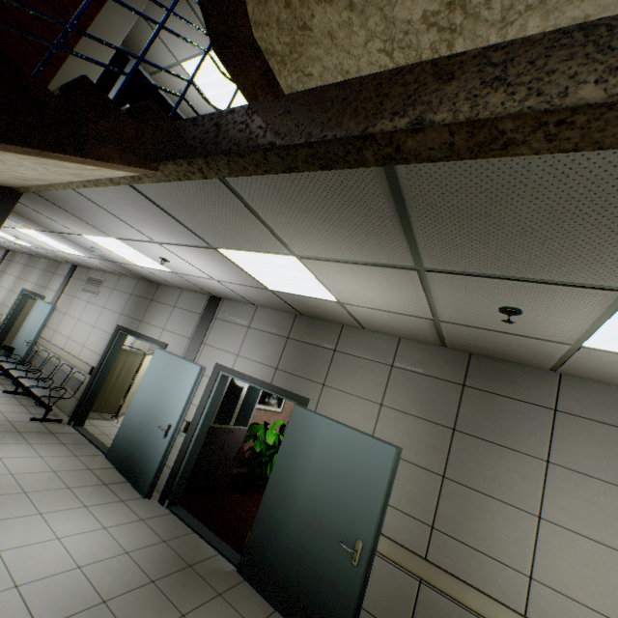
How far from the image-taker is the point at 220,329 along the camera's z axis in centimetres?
541

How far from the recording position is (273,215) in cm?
202

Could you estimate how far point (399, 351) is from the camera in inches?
153

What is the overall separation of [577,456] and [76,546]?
16.5 ft

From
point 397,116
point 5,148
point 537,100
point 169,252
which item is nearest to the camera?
point 537,100

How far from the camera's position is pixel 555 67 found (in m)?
0.83

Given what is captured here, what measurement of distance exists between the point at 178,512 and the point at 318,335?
3.29 m

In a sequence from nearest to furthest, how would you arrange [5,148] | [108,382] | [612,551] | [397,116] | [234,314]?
[397,116]
[5,148]
[612,551]
[234,314]
[108,382]

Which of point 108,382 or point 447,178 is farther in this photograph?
point 108,382

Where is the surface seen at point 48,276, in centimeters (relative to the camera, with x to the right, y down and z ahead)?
(-797, -99, 947)

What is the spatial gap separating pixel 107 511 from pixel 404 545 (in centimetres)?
368

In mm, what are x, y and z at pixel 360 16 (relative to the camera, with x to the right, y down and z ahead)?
(168, -948, 1003)

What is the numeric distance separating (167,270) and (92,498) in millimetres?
3329

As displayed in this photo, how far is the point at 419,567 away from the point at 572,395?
7.30 feet

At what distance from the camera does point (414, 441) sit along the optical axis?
11.3 feet

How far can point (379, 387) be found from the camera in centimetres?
383

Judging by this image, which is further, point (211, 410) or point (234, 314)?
point (234, 314)

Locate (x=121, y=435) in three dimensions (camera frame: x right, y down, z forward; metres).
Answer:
(-3.27, 2.21, 5.38)

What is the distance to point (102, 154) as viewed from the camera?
1547 millimetres

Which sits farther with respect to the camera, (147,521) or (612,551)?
(147,521)

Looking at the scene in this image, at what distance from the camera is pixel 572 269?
4.92 feet

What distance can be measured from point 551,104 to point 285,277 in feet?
8.37

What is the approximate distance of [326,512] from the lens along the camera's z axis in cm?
342
